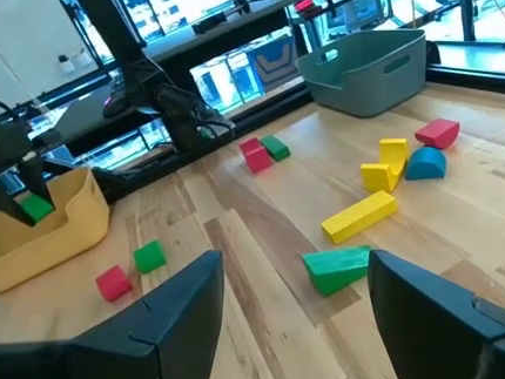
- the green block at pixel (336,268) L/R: right
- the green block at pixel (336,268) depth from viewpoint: 0.308 m
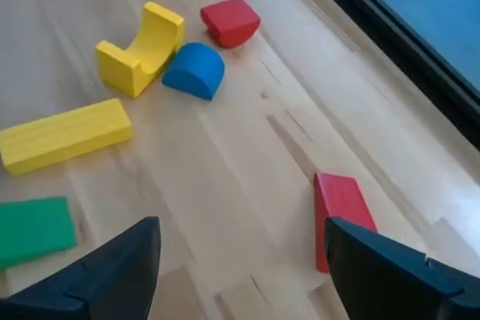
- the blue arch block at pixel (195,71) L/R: left
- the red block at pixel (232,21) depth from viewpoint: 0.253 m
